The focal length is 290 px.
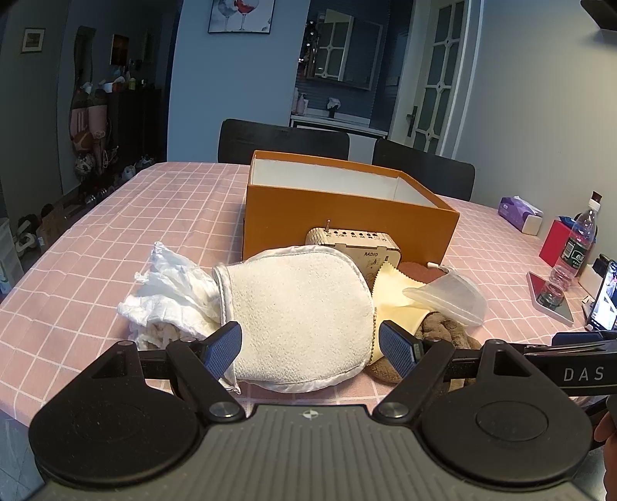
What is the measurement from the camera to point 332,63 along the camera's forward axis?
2.157 m

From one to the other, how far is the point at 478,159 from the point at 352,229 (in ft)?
3.735

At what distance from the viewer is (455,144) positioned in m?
1.268

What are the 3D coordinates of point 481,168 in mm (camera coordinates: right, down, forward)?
(780, -407, 1099)

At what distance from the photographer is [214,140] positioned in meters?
1.891

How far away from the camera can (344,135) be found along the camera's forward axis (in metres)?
0.867

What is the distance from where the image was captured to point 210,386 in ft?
0.231

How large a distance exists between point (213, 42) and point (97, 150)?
1.547 meters

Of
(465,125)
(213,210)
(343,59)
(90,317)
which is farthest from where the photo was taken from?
(343,59)

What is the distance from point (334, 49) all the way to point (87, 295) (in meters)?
2.677

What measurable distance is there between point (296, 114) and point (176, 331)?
239.0cm

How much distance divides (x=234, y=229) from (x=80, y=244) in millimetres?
265

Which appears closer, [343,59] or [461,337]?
[461,337]

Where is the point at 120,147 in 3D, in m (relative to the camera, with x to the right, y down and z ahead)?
(-1.961, -1.147, 2.345)

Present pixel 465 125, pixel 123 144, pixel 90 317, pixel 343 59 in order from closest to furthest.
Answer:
1. pixel 90 317
2. pixel 465 125
3. pixel 343 59
4. pixel 123 144

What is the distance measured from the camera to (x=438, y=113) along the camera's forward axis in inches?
61.41

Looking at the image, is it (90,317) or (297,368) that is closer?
(297,368)

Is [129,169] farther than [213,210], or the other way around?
[129,169]

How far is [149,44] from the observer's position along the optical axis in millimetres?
2559

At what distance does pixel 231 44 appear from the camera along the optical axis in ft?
4.985

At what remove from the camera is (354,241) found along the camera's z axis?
1.093ft

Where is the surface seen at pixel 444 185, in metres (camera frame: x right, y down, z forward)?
(0.484, -0.264, 0.935)

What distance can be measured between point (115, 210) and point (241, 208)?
0.839 feet
